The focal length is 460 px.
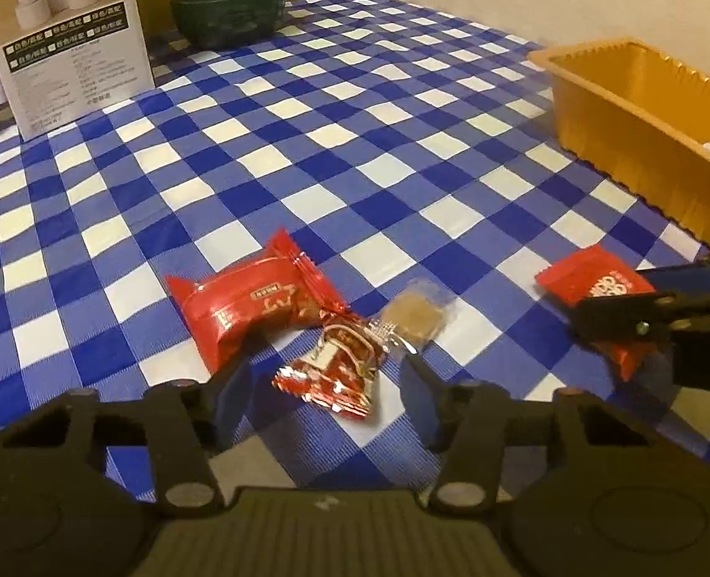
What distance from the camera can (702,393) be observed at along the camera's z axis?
0.566 feet

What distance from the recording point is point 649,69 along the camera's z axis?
34.8 cm

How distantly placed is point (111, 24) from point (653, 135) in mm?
413

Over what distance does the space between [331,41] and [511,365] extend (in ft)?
1.327

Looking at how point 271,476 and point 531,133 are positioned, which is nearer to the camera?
point 271,476

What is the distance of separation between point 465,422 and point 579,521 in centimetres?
3.4

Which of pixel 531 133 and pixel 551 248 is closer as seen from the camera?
pixel 551 248

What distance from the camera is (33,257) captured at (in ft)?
0.726

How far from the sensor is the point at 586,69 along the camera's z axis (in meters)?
0.306

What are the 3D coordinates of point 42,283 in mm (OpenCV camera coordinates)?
(-168, 1, 209)

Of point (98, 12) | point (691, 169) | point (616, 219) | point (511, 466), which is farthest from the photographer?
point (98, 12)

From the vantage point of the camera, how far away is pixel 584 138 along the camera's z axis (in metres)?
0.285

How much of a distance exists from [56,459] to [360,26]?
1.788 feet

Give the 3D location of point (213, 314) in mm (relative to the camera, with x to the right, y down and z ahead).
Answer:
(-56, 11, 177)

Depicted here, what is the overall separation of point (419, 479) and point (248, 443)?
0.211ft

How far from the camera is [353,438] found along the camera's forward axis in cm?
16.8

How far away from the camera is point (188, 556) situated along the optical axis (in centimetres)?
4.9

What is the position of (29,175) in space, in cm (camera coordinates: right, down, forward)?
(-24.2, -8.0, 27.6)

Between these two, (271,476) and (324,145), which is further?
(324,145)

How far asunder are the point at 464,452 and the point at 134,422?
64 millimetres

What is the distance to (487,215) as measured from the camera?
0.839 ft

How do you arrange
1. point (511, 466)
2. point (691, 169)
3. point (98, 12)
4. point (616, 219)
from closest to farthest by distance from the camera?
point (511, 466) → point (691, 169) → point (616, 219) → point (98, 12)

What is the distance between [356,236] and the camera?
0.240 metres
